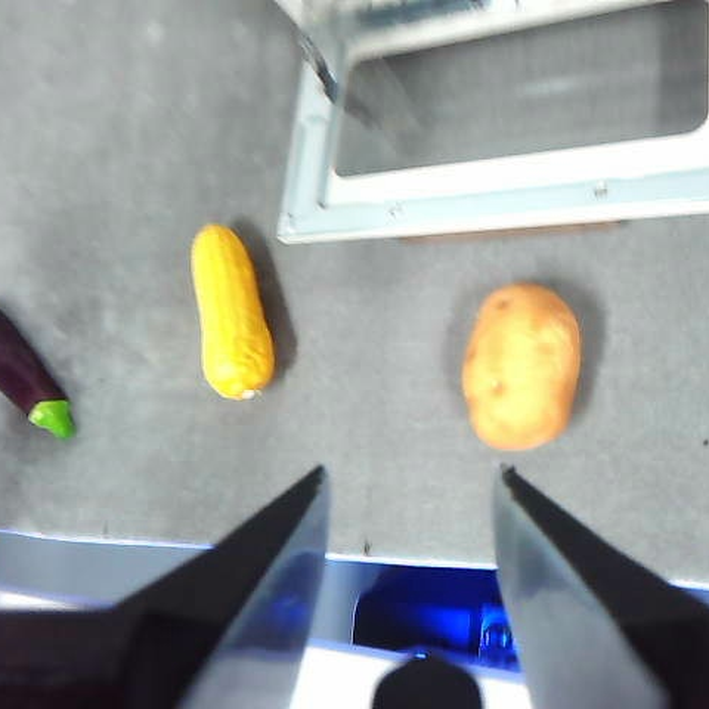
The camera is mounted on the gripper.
### For 'the gripper does not have the corn on its ___ side' to be accurate in the camera view, which word goes in the blank, right or left?
1: right
2: left
1

### Judged from the camera's view, is the sentence 'the potato is not on the gripper's left' false or true?
1: false
2: true
2

### In which direction, leftward or rightward from the camera, would a sideways sweep of the potato bring it into contact with the corn?
1: rightward
2: leftward
2

